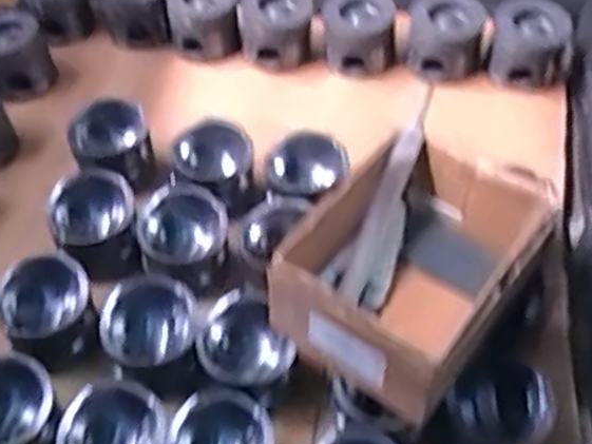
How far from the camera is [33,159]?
0.897m

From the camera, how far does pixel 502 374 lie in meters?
0.683

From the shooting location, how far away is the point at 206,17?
989 mm

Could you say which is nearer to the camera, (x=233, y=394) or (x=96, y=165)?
(x=233, y=394)

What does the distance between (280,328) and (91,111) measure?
0.333m

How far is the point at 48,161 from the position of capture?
896mm

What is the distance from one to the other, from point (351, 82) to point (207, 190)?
0.929 ft

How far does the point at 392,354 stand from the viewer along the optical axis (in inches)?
22.75

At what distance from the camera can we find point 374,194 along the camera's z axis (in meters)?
0.692

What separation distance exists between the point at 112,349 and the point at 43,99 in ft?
1.299

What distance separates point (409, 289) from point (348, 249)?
2.40 inches

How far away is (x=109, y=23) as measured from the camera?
1018 millimetres

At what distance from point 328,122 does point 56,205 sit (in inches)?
13.93

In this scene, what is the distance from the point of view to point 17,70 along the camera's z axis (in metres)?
0.939

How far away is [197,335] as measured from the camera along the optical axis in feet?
2.272

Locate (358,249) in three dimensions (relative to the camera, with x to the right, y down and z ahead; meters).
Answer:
(0.053, 0.023, 0.690)

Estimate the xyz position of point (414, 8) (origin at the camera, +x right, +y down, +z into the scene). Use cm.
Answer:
(13.7, -24.8, 94.9)

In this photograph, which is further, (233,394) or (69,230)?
(69,230)

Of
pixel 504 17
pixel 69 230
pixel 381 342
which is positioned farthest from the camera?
pixel 504 17

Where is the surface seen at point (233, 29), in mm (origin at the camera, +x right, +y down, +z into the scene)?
(-78, -241, 1010)

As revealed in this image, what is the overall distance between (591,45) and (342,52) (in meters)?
0.301

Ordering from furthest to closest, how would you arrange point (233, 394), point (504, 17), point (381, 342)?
point (504, 17) > point (233, 394) > point (381, 342)

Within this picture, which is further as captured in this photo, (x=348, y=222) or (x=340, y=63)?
(x=340, y=63)
